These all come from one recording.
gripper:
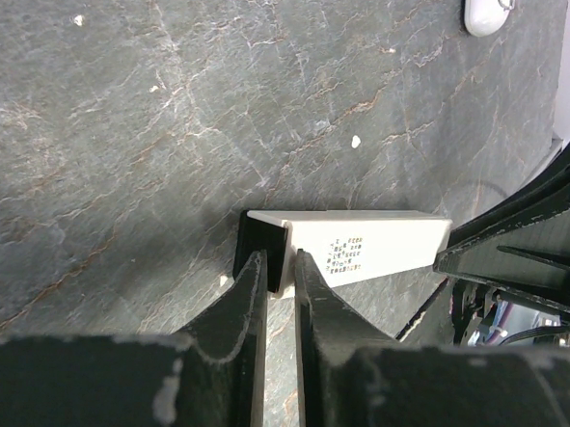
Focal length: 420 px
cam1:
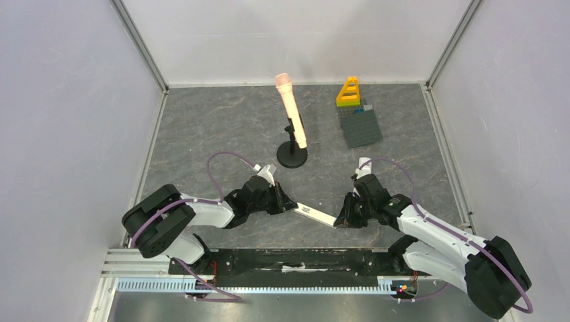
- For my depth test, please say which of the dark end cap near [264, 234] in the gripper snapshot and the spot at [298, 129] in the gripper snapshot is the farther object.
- The spot at [298, 129] in the gripper snapshot.
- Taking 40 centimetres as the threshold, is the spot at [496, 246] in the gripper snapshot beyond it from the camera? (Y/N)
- N.
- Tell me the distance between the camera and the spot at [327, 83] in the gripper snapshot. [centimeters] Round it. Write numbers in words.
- Eighteen centimetres.
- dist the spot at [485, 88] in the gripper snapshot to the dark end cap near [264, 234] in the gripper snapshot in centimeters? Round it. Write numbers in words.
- Twenty-seven centimetres.
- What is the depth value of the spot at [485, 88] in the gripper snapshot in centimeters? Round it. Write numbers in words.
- Thirty-three centimetres.
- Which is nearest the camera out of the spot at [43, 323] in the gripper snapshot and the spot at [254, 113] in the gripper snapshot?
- The spot at [43, 323] in the gripper snapshot.
